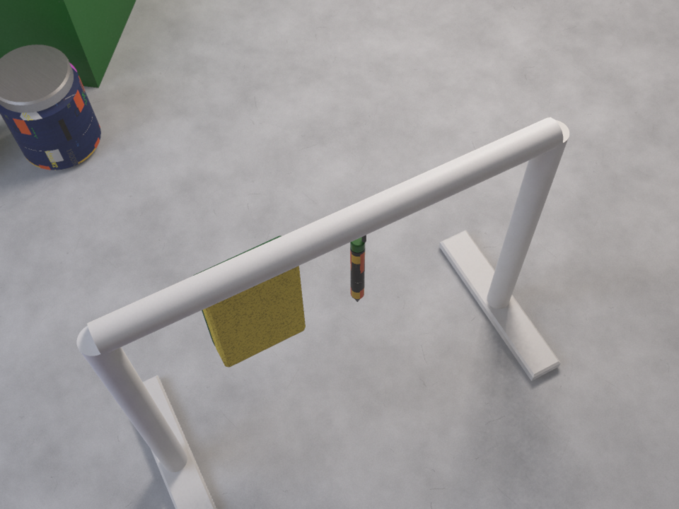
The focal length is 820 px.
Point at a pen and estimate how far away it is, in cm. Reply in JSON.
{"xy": [357, 268], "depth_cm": 56.7}
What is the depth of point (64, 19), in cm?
83.3
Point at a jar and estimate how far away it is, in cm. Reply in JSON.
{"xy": [47, 107], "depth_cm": 78.4}
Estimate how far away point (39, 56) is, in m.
0.80
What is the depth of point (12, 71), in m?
0.79
